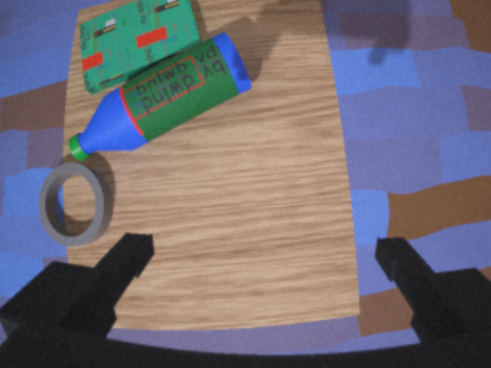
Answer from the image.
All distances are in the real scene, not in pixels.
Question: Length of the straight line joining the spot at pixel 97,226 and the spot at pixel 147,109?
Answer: 5.7 in

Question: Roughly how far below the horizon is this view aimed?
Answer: 84°

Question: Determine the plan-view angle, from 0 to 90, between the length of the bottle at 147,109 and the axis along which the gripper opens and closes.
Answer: 29°

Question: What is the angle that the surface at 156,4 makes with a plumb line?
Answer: 90°

